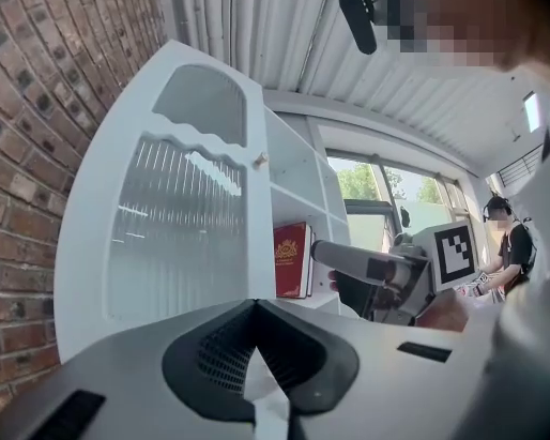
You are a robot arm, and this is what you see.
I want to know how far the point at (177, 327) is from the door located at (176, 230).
15.9 centimetres
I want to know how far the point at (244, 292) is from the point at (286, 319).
16.3 centimetres
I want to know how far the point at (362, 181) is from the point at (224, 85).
190.6 centimetres
